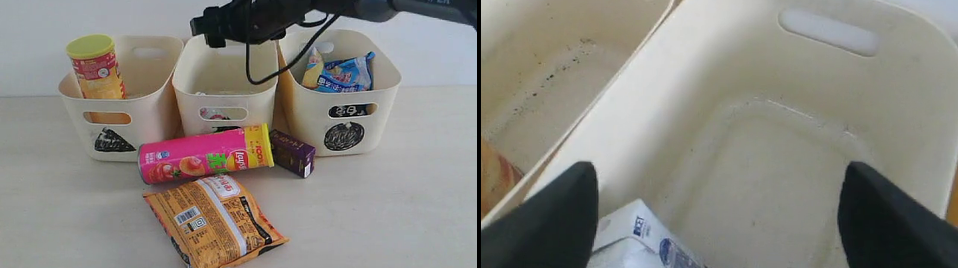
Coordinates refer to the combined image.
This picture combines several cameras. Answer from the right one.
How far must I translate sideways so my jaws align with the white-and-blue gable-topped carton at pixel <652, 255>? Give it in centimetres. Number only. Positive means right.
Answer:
-3.7
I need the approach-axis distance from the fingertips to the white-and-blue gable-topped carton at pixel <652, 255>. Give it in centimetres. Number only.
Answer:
8.4
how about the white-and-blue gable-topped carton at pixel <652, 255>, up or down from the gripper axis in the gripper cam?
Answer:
down
